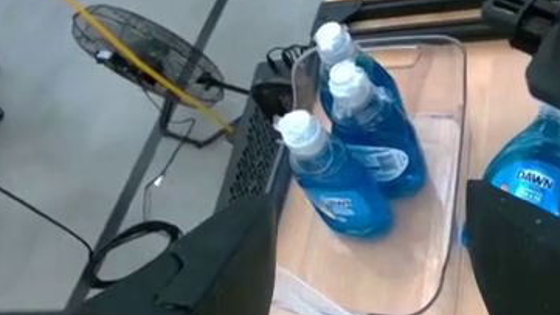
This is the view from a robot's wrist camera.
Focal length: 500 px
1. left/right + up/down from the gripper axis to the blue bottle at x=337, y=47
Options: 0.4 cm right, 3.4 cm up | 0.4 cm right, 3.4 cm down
0.4 cm right, 3.4 cm down
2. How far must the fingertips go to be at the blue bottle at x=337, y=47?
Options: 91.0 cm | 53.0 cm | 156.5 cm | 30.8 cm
30.8 cm
